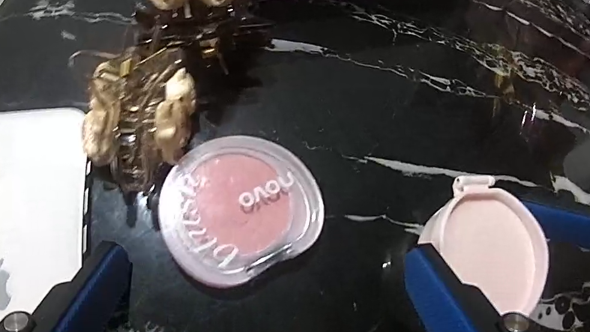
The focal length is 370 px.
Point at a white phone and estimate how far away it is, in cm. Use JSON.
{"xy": [11, 210], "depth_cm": 11.0}
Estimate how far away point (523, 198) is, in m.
0.156
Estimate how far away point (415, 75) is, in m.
0.182
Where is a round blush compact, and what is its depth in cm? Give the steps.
Location: (241, 205)
Edges: (166, 244), (307, 169)
Size in the image = √((307 - 166)² + (244 - 169)²) = 160 px
True size ≈ 5.6 cm
Distance from the camera = focal length · true size / size in the image = 370 · 5.6 / 160 = 12.9 cm
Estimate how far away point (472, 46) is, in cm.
20.7
